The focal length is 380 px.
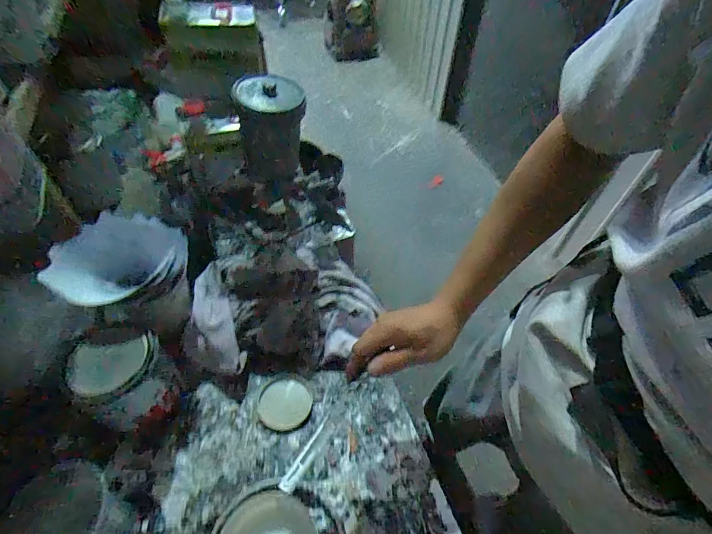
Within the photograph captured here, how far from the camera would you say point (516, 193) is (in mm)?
424

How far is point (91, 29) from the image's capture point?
765 millimetres

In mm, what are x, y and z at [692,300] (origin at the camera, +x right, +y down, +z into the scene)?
(192, 19, 216)

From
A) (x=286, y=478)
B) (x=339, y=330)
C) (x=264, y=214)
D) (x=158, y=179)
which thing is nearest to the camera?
(x=286, y=478)

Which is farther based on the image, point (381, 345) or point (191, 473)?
point (191, 473)

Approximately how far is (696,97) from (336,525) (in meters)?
0.510

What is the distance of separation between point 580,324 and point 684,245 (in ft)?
0.493

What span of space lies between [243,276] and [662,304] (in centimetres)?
51.2

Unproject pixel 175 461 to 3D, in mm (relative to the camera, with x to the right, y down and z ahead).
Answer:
(-237, 256, 496)

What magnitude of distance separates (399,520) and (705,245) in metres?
0.439

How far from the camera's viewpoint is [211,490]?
481 millimetres

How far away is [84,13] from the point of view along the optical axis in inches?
28.81

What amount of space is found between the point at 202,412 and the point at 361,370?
27.0 centimetres

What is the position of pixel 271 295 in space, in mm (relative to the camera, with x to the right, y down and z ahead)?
(-133, 44, 592)

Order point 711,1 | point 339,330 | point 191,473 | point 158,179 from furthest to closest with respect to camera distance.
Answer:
point 158,179 > point 339,330 > point 191,473 > point 711,1

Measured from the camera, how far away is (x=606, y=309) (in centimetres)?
33.7

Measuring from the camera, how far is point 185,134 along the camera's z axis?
0.708m

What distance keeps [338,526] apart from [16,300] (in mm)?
458

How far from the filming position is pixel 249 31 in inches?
28.23

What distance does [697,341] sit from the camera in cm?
21.6

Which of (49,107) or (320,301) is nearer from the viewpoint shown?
(320,301)

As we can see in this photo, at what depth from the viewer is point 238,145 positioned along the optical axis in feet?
2.415
